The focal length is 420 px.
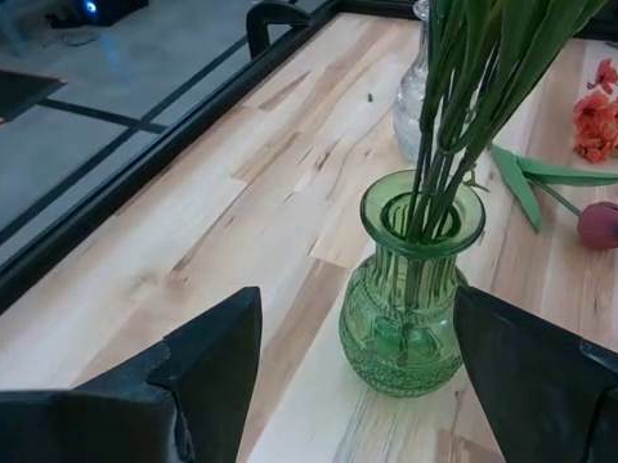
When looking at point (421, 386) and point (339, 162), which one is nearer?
point (421, 386)

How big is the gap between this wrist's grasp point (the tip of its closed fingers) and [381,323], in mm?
103

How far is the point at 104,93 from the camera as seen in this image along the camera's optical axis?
7.571 ft

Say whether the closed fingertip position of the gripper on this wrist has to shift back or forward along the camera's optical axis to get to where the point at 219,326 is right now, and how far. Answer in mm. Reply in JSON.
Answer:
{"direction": "back", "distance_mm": 27}

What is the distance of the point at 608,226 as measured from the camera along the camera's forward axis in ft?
0.963

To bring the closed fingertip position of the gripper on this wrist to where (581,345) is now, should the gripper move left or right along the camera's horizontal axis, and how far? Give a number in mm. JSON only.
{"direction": "right", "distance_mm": 34}

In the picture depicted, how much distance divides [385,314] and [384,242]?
4.9 centimetres

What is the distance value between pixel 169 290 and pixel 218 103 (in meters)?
0.251

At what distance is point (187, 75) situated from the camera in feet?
7.785

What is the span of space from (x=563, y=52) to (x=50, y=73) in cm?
283.5

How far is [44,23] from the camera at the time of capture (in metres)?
3.057

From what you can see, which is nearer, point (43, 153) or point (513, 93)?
point (513, 93)

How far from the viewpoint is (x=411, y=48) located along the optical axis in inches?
22.28

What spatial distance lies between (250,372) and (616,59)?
0.616 m

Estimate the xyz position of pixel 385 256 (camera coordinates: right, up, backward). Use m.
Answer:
(0.034, -0.011, -0.182)

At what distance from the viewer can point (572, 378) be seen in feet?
0.203

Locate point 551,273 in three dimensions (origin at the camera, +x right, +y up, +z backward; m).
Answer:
(0.180, -0.031, -0.303)

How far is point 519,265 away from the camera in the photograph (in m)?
0.311

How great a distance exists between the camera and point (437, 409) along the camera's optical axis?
24.7cm

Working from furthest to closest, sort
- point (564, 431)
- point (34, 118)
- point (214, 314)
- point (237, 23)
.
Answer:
1. point (237, 23)
2. point (34, 118)
3. point (214, 314)
4. point (564, 431)

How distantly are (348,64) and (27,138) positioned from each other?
2.106 m

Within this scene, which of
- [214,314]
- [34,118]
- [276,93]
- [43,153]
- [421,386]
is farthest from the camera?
[34,118]

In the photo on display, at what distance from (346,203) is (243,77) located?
0.252 meters

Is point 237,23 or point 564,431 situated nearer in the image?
point 564,431

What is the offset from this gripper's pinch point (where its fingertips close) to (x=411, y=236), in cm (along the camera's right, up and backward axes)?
(2.9, 1.8, -5.9)

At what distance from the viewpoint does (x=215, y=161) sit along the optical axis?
1.420 feet

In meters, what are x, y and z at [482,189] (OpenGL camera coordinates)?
(0.155, 0.037, -0.369)
